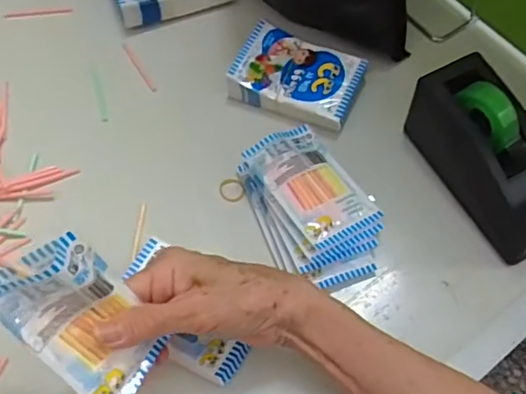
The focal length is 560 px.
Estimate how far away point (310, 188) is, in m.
0.43
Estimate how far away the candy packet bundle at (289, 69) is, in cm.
48.8
